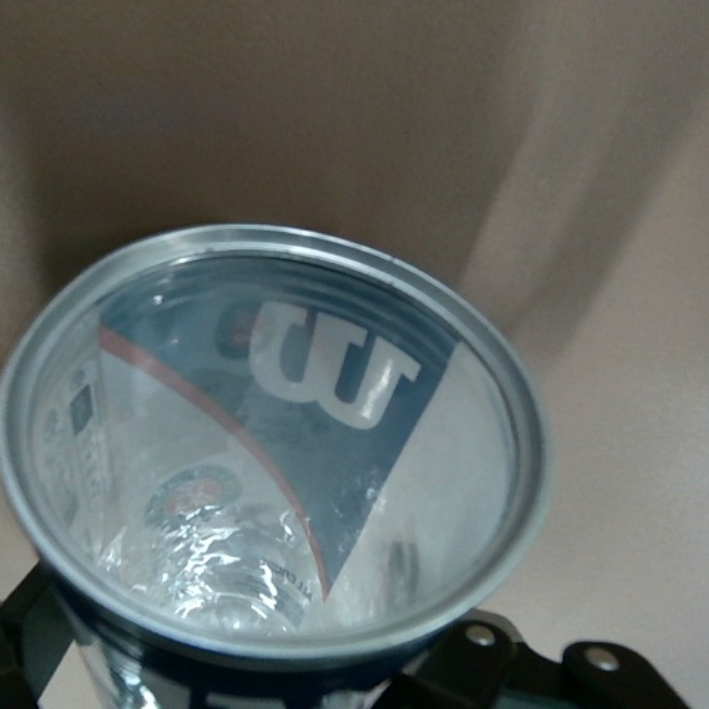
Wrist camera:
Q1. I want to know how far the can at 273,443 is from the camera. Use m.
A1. 0.152 m from the camera.

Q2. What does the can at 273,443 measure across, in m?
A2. About 0.087 m across.

